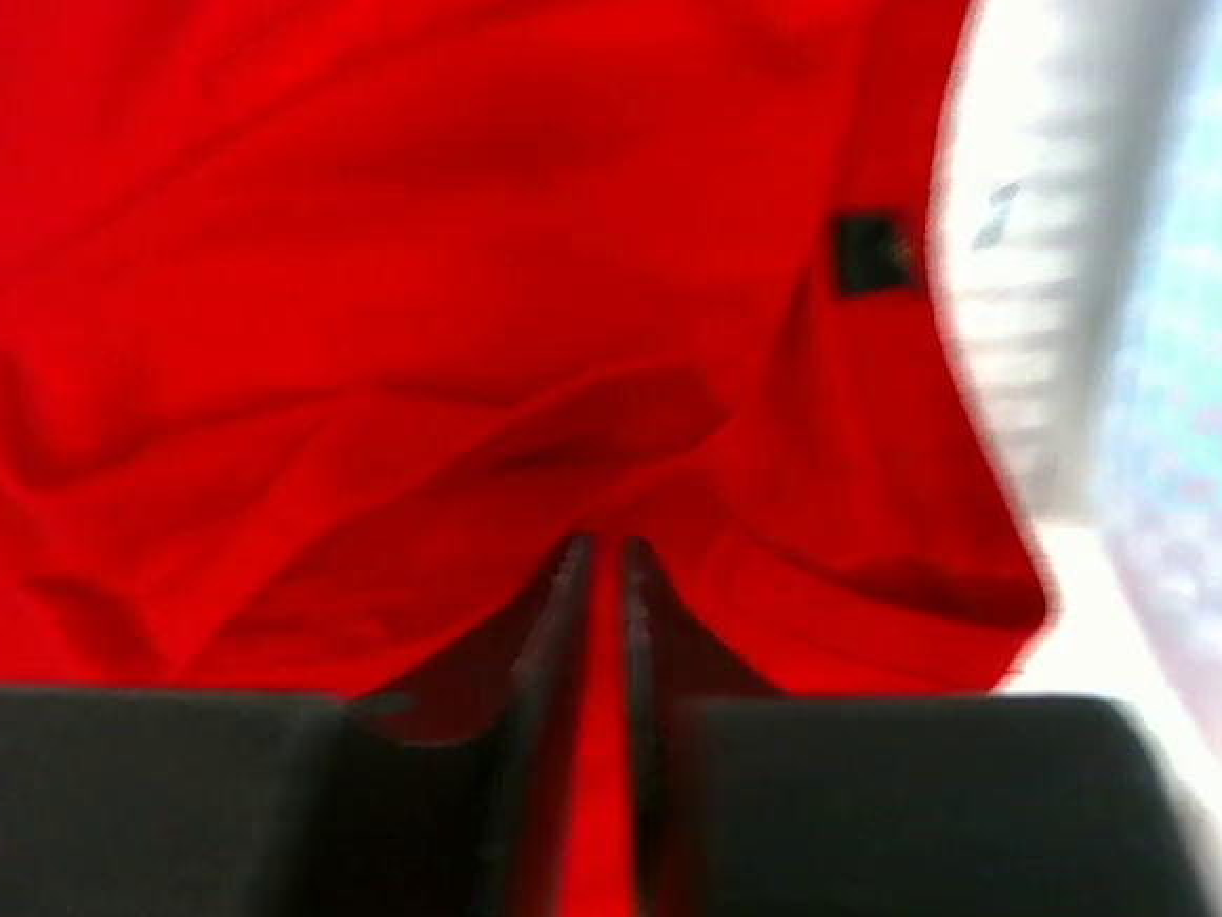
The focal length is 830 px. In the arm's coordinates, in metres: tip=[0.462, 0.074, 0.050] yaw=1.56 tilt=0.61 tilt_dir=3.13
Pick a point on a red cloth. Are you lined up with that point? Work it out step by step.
Red cloth: pixel (394, 268)
Spot straight below the gripper: (610, 506)
Gap right in the image: about -0.043 m
Gap up in the image: about 0.050 m
Image right, in the arm's axes = (cos(yaw), sin(yaw)) = (cos(1.56), sin(1.56)) = (0.011, 1.000)
Image up, in the arm's axes = (-sin(yaw), cos(yaw)) = (-1.000, 0.011)
Move = gap right * image right + gap up * image up = -0.043 * (0.011, 1.000) + 0.050 * (-1.000, 0.011) = (-0.050, -0.042) m
Goal = tip + move = (0.462, 0.074) + (-0.050, -0.042) = (0.412, 0.032) m
Length of the move = sqrt((-0.050)^2 + (-0.042)^2) = 0.065 m
Lined up (within 0.02 m)? 0.065 >= 0.02, so no
